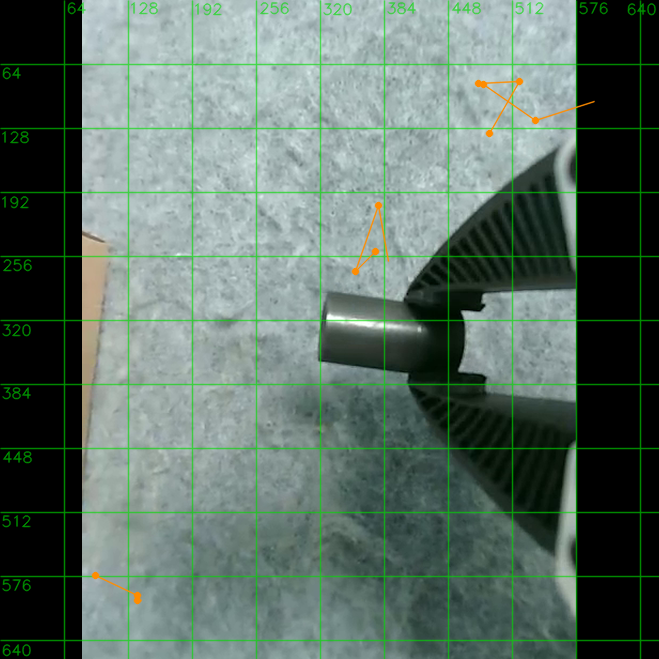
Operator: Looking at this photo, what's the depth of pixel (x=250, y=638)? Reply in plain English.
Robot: Around 18.0 cm.
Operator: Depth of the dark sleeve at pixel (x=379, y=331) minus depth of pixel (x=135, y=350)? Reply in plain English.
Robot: -8.9 cm.
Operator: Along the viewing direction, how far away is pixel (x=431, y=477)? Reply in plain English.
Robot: 16.4 cm.
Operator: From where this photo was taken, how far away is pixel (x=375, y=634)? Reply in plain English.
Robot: It's roughly 16.5 cm from the lens.
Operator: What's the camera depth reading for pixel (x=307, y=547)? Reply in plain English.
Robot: Approximately 17.6 cm.
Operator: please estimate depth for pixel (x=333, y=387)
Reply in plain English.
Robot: Close to 17.9 cm.
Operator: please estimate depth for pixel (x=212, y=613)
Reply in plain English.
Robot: About 18.5 cm from the camera.
